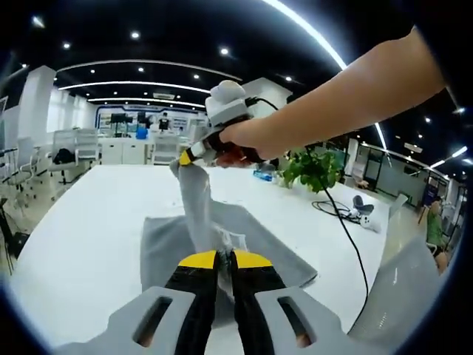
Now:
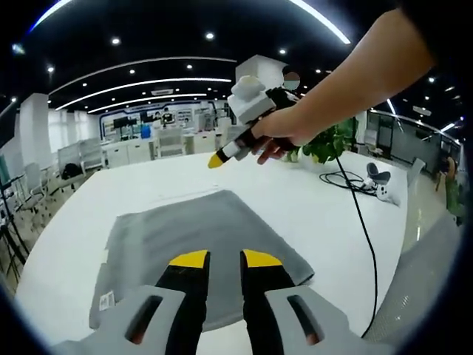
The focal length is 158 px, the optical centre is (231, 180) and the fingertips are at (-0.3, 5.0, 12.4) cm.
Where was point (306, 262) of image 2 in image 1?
[311, 267]
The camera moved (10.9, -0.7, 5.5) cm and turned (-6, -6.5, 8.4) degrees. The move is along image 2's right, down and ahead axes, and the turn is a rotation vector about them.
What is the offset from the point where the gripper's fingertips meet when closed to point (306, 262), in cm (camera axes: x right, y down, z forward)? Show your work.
In image 1: (311, 267)
Lens distortion: too large to triangulate
Depth ≈ 23.8 cm
Right of the camera ≈ 13.9 cm
Down from the camera ≈ 15.2 cm
Offset = (right, down, depth) - fingertips = (13.9, 15.2, 23.8) - (-0.3, 5.0, 12.4) = (14.2, 10.2, 11.4) cm
Is that point where the fingertips would close? no
